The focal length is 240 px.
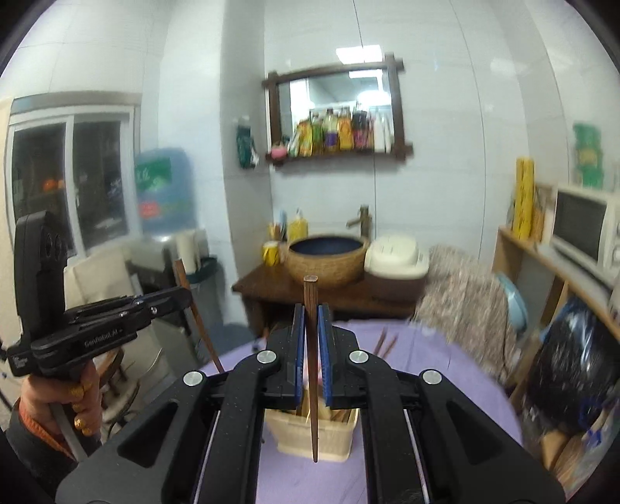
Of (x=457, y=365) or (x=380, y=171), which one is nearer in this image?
(x=457, y=365)

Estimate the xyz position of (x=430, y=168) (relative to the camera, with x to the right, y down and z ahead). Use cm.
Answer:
(59.1, -40.5, 102.0)

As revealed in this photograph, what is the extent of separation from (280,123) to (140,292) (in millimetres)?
1206

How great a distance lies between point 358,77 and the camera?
982 mm

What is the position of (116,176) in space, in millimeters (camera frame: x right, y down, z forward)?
(-1010, -383, 891)

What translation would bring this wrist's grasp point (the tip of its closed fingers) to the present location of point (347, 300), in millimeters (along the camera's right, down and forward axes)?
(133, 149, 735)

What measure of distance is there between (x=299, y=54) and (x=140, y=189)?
1.118 m

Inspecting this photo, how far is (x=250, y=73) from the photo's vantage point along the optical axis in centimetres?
100.9

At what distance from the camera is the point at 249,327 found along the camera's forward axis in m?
1.159

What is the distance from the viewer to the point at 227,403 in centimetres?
5.5

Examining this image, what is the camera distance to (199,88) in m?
0.856

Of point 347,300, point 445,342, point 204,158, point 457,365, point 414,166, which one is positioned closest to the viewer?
point 457,365

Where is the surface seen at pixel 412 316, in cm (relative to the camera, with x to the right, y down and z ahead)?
(36.9, 23.9, 78.6)

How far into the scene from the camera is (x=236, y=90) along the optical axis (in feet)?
3.080

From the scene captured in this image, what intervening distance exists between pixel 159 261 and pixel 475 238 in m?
1.519

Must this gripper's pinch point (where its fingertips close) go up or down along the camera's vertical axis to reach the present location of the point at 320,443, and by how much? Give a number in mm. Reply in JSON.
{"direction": "down", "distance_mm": 268}

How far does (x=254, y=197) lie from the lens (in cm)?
120.0

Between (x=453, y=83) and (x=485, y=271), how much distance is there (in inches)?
36.64

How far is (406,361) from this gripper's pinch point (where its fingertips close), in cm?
51.3

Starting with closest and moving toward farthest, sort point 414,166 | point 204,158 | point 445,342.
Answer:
point 445,342 → point 204,158 → point 414,166

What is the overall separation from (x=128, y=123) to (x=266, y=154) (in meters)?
0.829

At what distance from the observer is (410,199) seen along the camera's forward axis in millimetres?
1107

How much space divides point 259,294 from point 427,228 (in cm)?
88.7

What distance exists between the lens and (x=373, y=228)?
1.221m

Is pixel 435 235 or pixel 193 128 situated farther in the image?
pixel 435 235

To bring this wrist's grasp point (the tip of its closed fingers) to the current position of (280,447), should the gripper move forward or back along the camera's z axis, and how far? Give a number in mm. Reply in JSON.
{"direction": "forward", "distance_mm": 201}

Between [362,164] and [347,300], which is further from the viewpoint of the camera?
[362,164]
